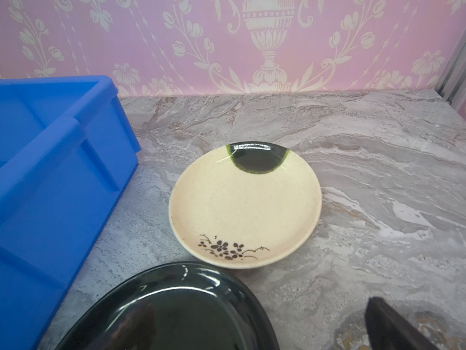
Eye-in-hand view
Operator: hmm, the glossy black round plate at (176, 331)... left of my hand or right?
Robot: left
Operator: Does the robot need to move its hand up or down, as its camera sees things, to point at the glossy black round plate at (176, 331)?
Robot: down
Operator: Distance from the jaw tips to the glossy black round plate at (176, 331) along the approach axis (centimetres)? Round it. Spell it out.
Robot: three centimetres
